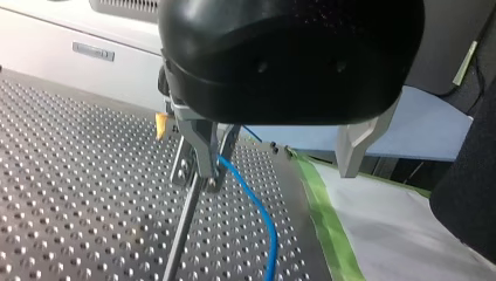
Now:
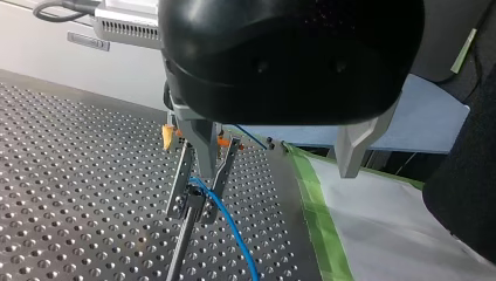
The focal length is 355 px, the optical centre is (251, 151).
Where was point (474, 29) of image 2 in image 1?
[475, 42]
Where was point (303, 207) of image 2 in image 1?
[309, 207]
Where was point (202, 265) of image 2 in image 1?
[206, 255]
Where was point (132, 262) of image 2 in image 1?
[133, 249]
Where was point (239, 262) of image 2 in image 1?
[243, 255]
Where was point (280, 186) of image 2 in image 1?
[284, 186]
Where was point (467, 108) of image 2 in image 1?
[470, 118]
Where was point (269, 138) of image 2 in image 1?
[273, 143]
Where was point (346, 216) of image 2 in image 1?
[353, 217]
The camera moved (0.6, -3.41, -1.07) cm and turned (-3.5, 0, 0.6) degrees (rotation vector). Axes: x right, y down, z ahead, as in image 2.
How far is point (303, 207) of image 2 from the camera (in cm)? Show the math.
In image 1: (309, 207)
Lens distortion: small
Without the rotation = (309, 207) rotated by (3.5, 0, -0.6) degrees = (309, 184)
Disparity in y = 184 - 207 = -23 px
Pixels from centre = 184 - 151 = 33 px
Depth = (focal length × move down - pixels from centre × move ahead) / disparity = (355 × (-3.41) - 33 × (-1.07)) / (-23) = (-1210.55 - (-35.31)) / (-23) = -1175.24 / (-23) = 51.1 cm
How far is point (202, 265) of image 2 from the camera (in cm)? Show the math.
In image 1: (206, 255)
Lens distortion: small
Without the rotation = (206, 255) rotated by (3.5, 0, -0.6) degrees = (208, 232)
Disparity in y = 232 - 265 = -33 px
Pixels from centre = 232 - 151 = 81 px
Depth = (focal length × move down - pixels from centre × move ahead) / disparity = (355 × (-3.41) - 81 × (-1.07)) / (-33) = (-1210.55 - (-86.67)) / (-33) = -1123.88 / (-33) = 34.1 cm
